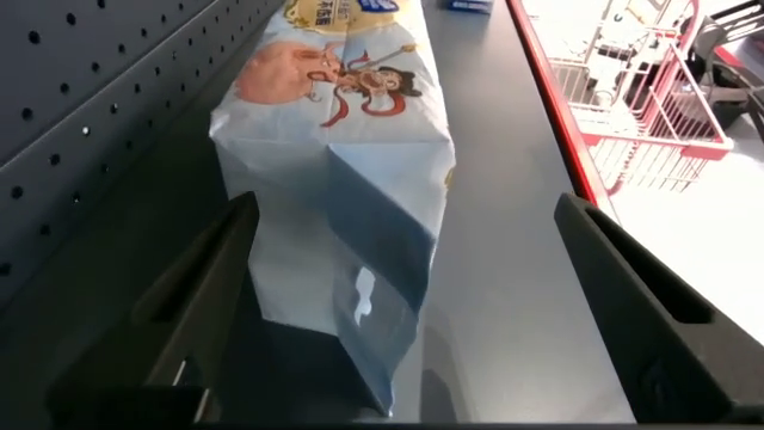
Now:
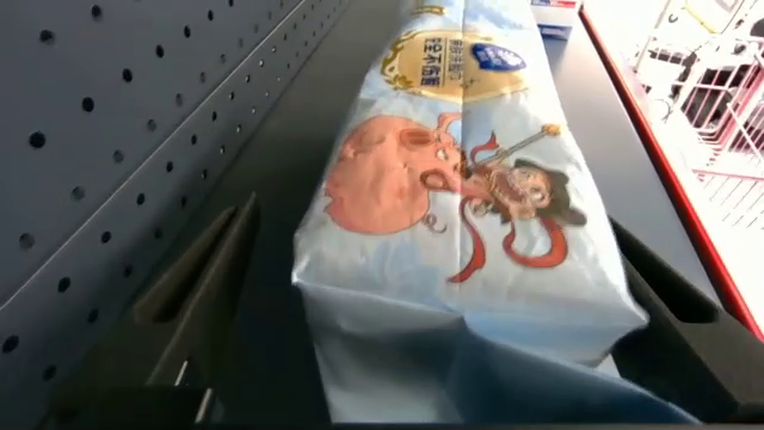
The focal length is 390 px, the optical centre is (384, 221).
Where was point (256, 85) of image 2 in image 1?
[198, 48]
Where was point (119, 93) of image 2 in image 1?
[66, 36]
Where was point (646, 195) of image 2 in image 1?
[537, 135]
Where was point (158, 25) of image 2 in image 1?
out of view
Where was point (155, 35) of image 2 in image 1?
out of view
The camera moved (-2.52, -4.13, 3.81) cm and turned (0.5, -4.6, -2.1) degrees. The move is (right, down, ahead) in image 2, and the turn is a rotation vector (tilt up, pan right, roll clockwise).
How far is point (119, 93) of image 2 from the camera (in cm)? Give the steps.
Same point in image 1: (66, 36)
Lens distortion: small
Corrected for the turn = (66, 36) rotated by (-0.5, 4.6, 2.1) degrees = (122, 40)
Disparity in y = 40 − 93 = -53 px
Pixels from centre = 40 − 221 = -181 px
Depth = (focal length × move down − pixels from centre × move ahead) ÷ disparity = (390 × (-4.13) − (-181) × 3.81) ÷ (-53) = (-1610.7 − (-689.61)) ÷ (-53) = -921.09 ÷ (-53) = 17.4 cm
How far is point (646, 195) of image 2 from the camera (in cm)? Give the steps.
Same point in image 1: (537, 135)
Lens distortion: small
Corrected for the turn = (537, 135) rotated by (-0.5, 4.6, 2.1) degrees = (577, 142)
Disparity in x = 577 − 646 = -69 px
Pixels from centre = 577 − 384 = 193 px
Depth = (focal length × move right − pixels from centre × move ahead) ÷ disparity = (390 × (-2.52) − 193 × 3.81) ÷ (-69) = (-982.8 − 735.33) ÷ (-69) = -1718.13 ÷ (-69) = 24.9 cm
